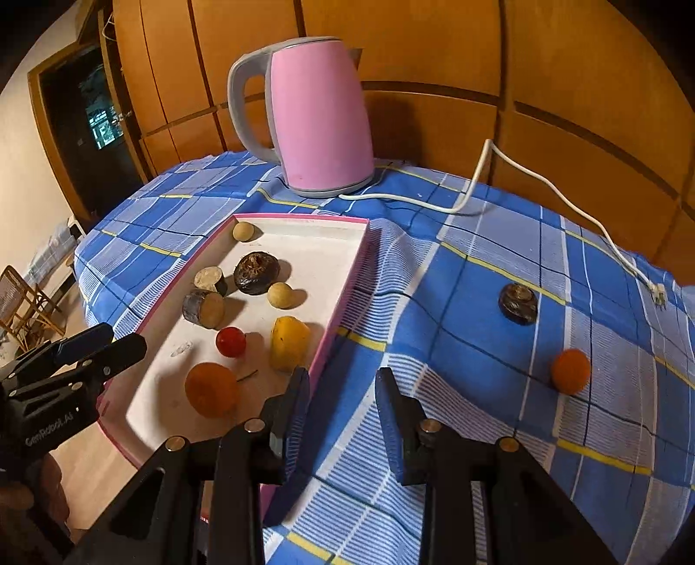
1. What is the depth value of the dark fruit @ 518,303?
I'd say 20.6 cm.
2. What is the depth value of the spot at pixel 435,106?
I'd say 34.6 cm.
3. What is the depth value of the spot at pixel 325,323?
I'd say 23.1 cm.
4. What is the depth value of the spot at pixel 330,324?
I'd say 19.7 cm.
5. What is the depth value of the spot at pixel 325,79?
I'd say 25.0 cm.
